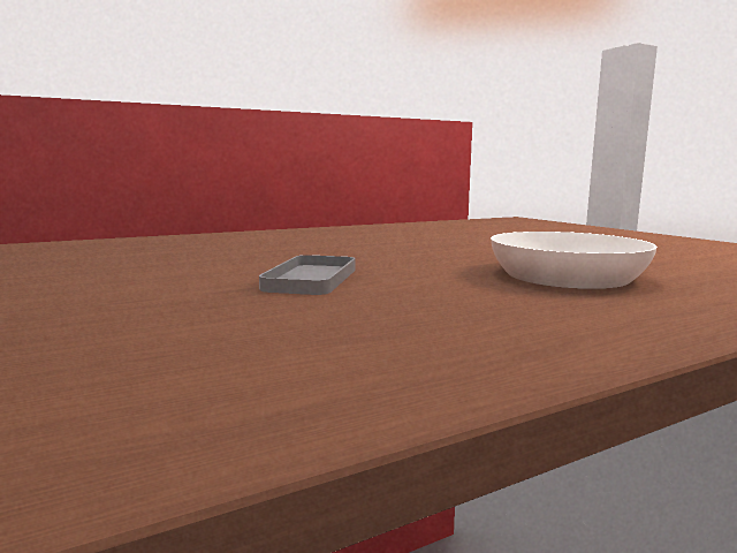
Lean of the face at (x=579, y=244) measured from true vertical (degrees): 22
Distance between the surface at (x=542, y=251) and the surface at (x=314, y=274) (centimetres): 19.1
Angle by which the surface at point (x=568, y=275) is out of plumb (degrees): 34
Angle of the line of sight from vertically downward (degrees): 78
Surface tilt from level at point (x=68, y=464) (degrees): 0
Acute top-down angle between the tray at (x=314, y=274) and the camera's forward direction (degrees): 11
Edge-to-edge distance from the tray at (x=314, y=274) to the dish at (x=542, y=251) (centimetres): 12.5
